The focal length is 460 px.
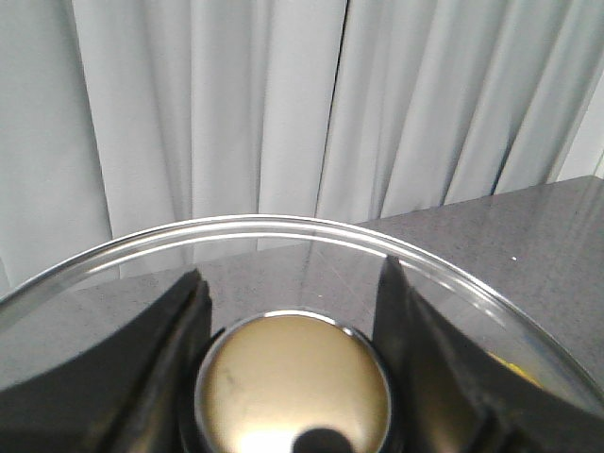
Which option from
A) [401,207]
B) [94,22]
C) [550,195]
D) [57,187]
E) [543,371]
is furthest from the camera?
[550,195]

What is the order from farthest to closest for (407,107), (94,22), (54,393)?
(407,107) → (94,22) → (54,393)

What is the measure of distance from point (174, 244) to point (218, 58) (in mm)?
354

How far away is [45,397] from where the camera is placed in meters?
0.07

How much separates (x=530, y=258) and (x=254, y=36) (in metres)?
0.51

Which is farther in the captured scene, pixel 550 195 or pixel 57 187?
pixel 550 195

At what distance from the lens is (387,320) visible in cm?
11.5

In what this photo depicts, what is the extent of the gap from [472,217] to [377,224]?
0.568 ft

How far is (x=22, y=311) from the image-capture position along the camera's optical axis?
0.512ft

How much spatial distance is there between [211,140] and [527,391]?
509 millimetres

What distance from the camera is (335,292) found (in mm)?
597

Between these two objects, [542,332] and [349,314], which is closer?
[542,332]

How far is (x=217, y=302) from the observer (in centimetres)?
55.8

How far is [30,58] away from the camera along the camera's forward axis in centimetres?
42.7

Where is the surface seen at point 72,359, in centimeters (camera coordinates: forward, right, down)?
(7.6, -3.8, 2.5)

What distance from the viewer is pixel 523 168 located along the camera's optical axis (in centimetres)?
87.2

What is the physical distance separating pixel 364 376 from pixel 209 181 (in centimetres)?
50.6

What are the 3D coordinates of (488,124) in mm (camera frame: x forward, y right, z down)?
(754, 301, -132)

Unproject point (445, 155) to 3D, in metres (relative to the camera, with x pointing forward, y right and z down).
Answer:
(0.756, 0.233, -0.082)

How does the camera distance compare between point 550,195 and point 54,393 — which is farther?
point 550,195

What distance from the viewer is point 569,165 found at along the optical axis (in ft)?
3.08

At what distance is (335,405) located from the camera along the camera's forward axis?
0.09 metres

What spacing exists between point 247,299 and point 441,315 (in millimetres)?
491
